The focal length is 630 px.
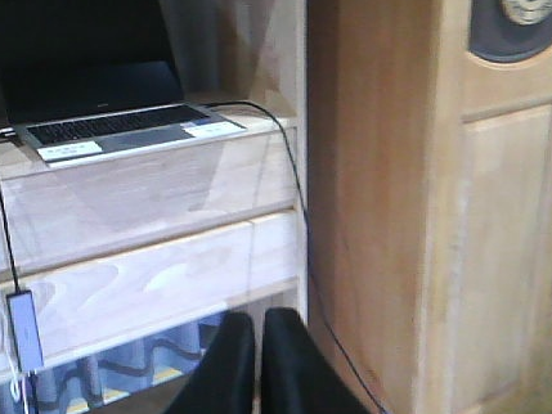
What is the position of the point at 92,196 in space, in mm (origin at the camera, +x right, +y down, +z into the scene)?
(-272, -16, 938)

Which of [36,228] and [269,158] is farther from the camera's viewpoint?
[269,158]

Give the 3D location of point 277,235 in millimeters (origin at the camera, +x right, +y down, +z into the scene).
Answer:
(2, 52, 1147)

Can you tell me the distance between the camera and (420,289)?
115.1cm

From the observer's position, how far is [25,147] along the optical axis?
3.078ft

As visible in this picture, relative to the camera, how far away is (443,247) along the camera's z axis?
44.86 inches

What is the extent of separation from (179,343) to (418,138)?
87.1 cm

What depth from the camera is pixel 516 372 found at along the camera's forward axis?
140.2 cm

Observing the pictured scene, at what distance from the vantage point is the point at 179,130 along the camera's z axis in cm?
98.7

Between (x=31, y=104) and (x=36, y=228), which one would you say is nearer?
(x=36, y=228)

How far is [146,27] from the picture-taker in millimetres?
1144

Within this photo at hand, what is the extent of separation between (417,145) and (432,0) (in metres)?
0.233

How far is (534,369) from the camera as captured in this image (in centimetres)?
144.3

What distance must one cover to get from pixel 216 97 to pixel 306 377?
3.933ft

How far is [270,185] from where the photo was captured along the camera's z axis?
1.106 m

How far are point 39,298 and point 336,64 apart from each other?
0.660 meters

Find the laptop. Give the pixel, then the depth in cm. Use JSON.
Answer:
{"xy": [107, 121], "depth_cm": 103.0}
